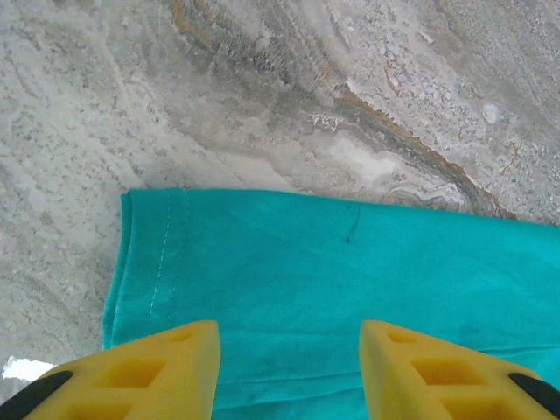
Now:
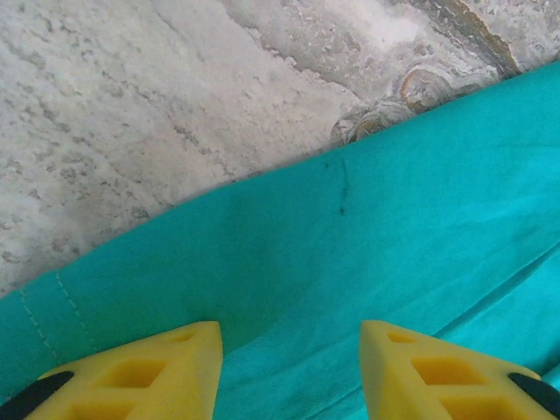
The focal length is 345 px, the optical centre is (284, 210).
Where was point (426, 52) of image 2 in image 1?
[401, 179]
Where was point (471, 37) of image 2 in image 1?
[434, 166]
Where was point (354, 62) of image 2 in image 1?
[352, 189]
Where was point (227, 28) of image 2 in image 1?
[273, 177]
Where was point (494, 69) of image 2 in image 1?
[454, 185]
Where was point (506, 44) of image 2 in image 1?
[461, 167]
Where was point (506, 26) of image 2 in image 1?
[460, 156]
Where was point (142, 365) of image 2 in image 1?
on the gripper
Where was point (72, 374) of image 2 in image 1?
on the gripper
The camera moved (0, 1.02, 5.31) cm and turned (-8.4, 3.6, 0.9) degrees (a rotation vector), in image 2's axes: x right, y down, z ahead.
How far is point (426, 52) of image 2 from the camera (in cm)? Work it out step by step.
Same point in image 1: (401, 179)
Lens distortion: small
With the camera's turn undone = (401, 179) rotated by (8.4, -3.6, -0.9) degrees = (379, 126)
Disparity in y = 126 - 52 = 74 px
Pixels from centre = 126 - 210 = -84 px
Depth = (focal length * move down - pixels from centre * move ahead) / disparity = (345 * 1.02 - (-84) * 5.31) / 74 = (351.9 - (-446.04)) / 74 = 797.94 / 74 = 10.8 cm
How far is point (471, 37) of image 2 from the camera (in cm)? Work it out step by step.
Same point in image 1: (434, 166)
Lens distortion: small
With the camera's turn undone = (434, 166) rotated by (8.4, -3.6, -0.9) degrees = (412, 113)
Disparity in y = 113 - 37 = 76 px
Pixels from centre = 113 - 210 = -97 px
Depth = (focal length * move down - pixels from centre * move ahead) / disparity = (345 * 1.02 - (-97) * 5.31) / 76 = (351.9 - (-515.07)) / 76 = 866.97 / 76 = 11.4 cm
